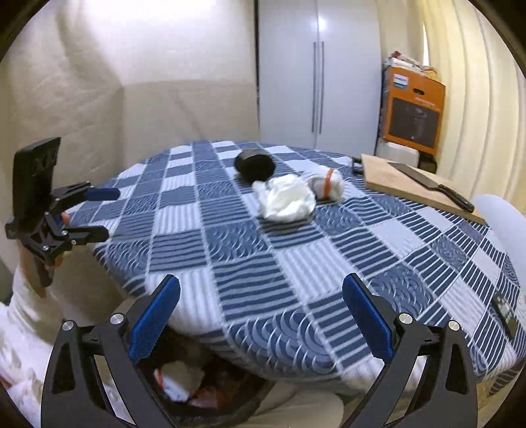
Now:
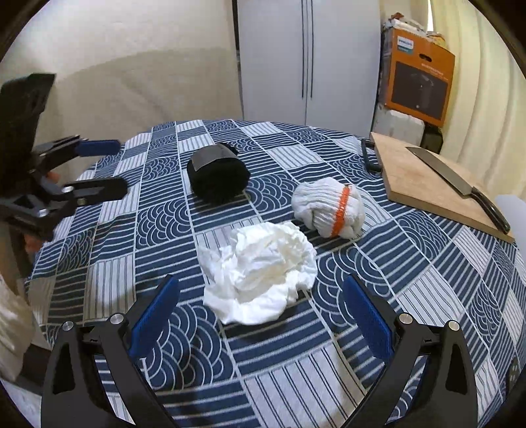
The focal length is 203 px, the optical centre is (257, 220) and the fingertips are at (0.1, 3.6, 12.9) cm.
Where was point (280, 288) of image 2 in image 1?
[295, 203]
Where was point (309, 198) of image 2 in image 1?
[310, 174]
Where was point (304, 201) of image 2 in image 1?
[307, 176]
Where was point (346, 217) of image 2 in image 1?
[331, 182]
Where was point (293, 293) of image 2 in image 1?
[302, 207]
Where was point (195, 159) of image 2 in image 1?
[242, 155]
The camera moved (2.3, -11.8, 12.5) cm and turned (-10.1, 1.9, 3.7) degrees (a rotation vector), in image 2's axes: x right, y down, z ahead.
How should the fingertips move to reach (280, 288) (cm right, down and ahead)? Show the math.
Match in image 1: (295, 203)
Lens distortion: small
With the camera's turn undone = (295, 203) rotated by (10.1, -1.9, -3.7) degrees = (287, 164)
Disparity in y = 164 − 288 = -124 px
Pixels from centre = 164 − 220 = -56 px
Depth = (focal length × move down − pixels from centre × move ahead) ÷ disparity = (203 × (-11.8) − (-56) × 12.5) ÷ (-124) = (-2395.4 − (-700)) ÷ (-124) = -1695.4 ÷ (-124) = 13.7 cm
Right of the camera ≈ 1.6 cm
Down from the camera ≈ 4.8 cm
From the fingertips = (right, down, depth) − fingertips = (1.6, 4.8, 13.7) − (0.1, 3.6, 12.9) = (1.5, 1.2, 0.8) cm
Between the fingers? maybe
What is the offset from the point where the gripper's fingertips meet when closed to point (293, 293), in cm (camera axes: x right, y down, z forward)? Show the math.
Match in image 1: (302, 207)
Lens distortion: small
With the camera's turn undone = (302, 207) rotated by (10.1, -1.9, -3.7) degrees = (294, 168)
Disparity in y = 168 − 293 = -125 px
Pixels from centre = 168 − 220 = -52 px
Depth = (focal length × move down − pixels from centre × move ahead) ÷ disparity = (203 × (-11.8) − (-52) × 12.5) ÷ (-125) = (-2395.4 − (-650)) ÷ (-125) = -1745.4 ÷ (-125) = 14.0 cm
Right of the camera ≈ 2.6 cm
Down from the camera ≈ 5.4 cm
From the fingertips = (right, down, depth) − fingertips = (2.6, 5.4, 14.0) − (0.1, 3.6, 12.9) = (2.5, 1.8, 1.1) cm
Between the fingers? no
